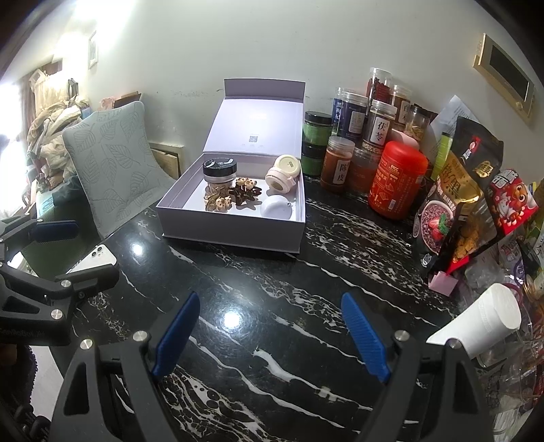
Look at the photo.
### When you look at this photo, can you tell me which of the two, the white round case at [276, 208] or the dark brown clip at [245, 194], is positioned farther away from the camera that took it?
The dark brown clip

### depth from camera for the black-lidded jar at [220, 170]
364 millimetres

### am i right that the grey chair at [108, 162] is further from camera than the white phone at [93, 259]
Yes

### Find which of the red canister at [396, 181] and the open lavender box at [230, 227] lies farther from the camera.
The red canister

